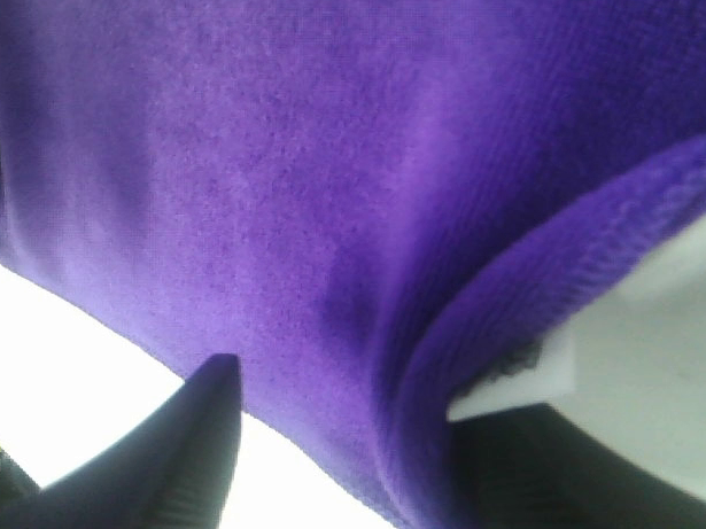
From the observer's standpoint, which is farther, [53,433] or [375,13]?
[53,433]

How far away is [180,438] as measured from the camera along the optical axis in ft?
0.287

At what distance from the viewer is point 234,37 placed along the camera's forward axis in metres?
0.103

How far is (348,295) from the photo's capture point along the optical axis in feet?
0.375

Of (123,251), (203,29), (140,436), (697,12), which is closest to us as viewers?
(697,12)

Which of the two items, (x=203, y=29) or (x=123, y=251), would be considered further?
(x=123, y=251)

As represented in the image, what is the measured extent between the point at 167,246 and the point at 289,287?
0.123ft

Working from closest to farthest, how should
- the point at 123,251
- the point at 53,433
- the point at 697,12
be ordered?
the point at 697,12, the point at 123,251, the point at 53,433

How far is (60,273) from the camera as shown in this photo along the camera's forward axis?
0.584 feet

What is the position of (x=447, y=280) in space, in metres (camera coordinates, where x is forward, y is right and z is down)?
(0.098, 0.016, 0.003)

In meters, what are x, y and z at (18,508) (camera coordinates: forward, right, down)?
(0.069, -0.039, 0.029)

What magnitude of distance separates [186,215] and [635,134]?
3.70 inches

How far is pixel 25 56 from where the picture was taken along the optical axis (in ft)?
0.462

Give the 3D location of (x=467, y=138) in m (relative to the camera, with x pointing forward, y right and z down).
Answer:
(0.086, 0.017, -0.019)

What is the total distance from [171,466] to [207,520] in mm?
25

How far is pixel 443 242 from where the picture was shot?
9.5 centimetres

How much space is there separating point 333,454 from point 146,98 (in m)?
0.092

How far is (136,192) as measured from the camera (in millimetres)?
139

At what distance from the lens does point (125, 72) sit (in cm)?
12.3

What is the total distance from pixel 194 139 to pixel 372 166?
4.3cm

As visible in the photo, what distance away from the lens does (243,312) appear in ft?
0.437

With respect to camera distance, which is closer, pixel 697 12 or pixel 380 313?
pixel 697 12

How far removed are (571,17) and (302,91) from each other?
0.046 m
